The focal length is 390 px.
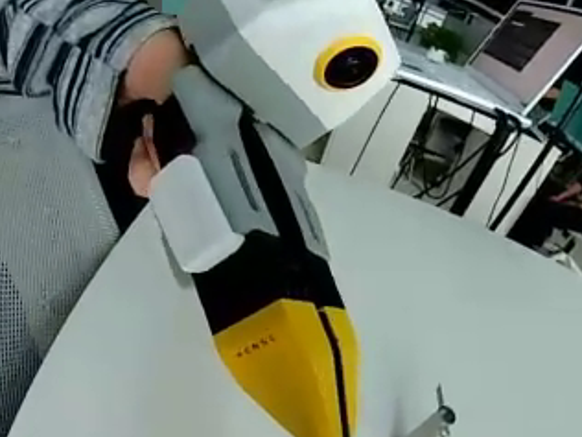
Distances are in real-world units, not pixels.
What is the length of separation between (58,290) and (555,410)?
0.484 metres

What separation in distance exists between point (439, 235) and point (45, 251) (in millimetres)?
450

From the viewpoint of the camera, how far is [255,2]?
11.6cm

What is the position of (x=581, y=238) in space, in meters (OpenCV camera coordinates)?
(1.680, 0.011, 1.832)

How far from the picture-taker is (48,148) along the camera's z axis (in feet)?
0.899

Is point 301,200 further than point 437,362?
No

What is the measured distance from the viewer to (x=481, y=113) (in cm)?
54.4

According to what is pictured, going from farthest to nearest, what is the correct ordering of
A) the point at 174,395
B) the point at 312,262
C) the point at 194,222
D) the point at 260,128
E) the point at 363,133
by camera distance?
the point at 363,133
the point at 174,395
the point at 260,128
the point at 312,262
the point at 194,222

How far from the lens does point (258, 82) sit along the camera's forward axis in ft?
0.453

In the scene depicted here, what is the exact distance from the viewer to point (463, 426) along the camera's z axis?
0.847 feet

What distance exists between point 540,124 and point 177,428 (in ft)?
7.477

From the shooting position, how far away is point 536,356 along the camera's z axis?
353 mm

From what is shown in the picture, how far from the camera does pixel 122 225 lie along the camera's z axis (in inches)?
13.82

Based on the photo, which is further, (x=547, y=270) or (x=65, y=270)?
(x=547, y=270)

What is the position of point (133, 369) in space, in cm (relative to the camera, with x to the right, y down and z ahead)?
(-10.9, 9.7, 23.5)

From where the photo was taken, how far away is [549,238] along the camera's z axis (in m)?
2.019

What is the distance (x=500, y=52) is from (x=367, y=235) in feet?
1.763

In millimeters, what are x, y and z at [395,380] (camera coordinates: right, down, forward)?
(83, 127, 282)

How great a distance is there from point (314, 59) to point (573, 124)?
1.781 meters

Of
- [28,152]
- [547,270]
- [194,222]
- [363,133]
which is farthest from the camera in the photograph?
[363,133]

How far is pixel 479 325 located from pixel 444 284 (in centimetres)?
6.1

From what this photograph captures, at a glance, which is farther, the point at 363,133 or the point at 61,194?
the point at 363,133

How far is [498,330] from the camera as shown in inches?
14.50
